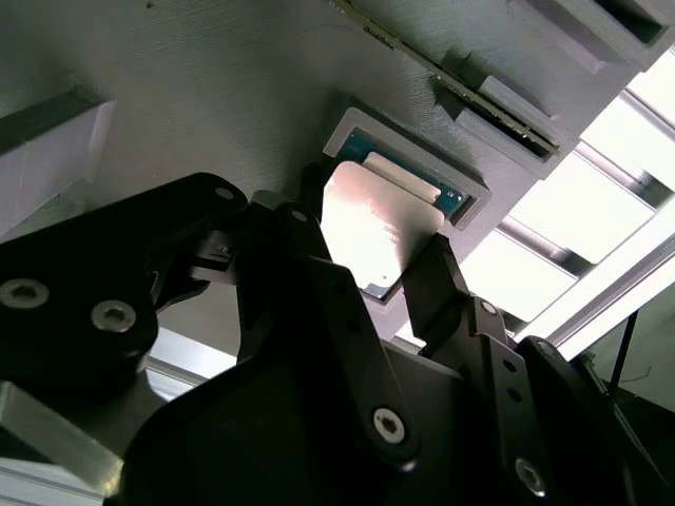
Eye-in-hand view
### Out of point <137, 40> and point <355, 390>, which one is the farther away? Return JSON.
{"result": "point <137, 40>"}

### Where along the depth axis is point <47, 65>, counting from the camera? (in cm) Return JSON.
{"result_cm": 13.2}

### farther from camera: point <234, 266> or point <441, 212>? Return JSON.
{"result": "point <441, 212>"}

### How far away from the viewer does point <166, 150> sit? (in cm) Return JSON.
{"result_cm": 14.6}

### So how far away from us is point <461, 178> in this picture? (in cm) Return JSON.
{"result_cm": 14.0}

